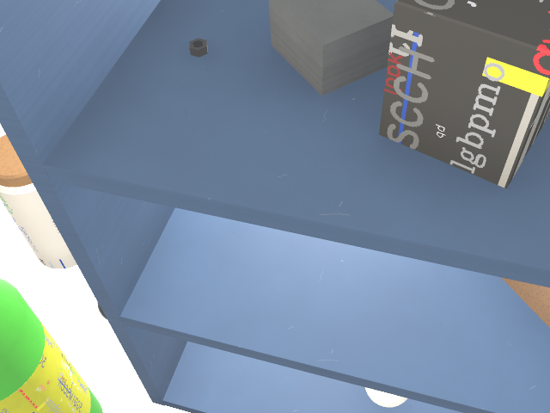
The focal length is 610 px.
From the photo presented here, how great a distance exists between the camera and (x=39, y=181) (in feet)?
1.004

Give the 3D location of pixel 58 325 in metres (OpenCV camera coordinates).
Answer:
(-0.209, 0.115, 0.593)

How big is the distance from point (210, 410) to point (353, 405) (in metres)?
0.122

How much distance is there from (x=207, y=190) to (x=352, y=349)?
168 mm

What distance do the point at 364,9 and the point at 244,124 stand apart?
0.085 metres

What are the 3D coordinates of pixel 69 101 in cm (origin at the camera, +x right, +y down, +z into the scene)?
(-10.2, -5.2, 30.5)

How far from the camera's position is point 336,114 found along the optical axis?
0.307 meters

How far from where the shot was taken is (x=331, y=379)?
1.749ft

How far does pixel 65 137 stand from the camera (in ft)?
1.003

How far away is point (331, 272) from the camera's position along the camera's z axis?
42.5 centimetres

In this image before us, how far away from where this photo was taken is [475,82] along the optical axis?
24.2cm

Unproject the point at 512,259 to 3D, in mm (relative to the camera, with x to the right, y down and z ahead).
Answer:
(98, 22, 249)

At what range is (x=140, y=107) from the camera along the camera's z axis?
317mm

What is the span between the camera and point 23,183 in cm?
52.9

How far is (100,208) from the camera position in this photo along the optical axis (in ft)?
1.173
